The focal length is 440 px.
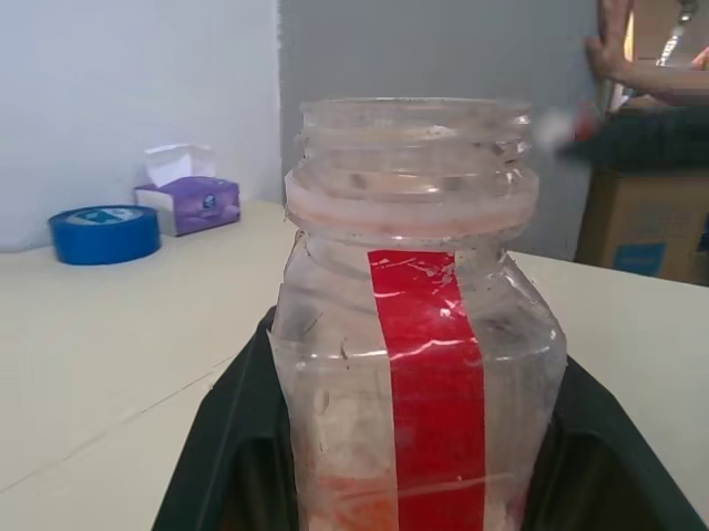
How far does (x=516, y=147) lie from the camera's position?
0.215ft

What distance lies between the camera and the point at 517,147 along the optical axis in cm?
6.5

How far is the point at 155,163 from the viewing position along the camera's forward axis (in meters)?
0.62

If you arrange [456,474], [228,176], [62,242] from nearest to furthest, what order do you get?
1. [456,474]
2. [62,242]
3. [228,176]

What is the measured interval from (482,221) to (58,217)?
599 millimetres

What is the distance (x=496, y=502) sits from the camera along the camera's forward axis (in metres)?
0.06

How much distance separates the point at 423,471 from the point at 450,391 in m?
0.01

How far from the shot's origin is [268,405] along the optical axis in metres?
0.06

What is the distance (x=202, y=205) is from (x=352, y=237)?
616 mm

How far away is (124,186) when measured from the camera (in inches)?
24.88

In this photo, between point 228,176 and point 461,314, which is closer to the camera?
point 461,314

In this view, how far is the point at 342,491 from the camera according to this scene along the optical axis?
6.3 centimetres

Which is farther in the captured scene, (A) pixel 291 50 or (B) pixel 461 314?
(A) pixel 291 50

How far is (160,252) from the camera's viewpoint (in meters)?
0.55

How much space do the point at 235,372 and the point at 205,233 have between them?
1.956ft

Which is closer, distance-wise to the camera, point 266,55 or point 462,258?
point 462,258

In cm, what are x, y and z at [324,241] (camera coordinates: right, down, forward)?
(-0.5, -0.4, 6.7)

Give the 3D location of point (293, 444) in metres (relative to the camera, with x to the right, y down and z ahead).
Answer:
(-0.009, 0.026, 0.064)

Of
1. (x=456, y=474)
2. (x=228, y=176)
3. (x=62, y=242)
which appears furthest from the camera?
(x=228, y=176)

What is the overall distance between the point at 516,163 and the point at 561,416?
37 millimetres

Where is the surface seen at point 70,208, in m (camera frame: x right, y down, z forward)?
(-0.383, -0.079, 0.578)

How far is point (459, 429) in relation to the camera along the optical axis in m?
0.06
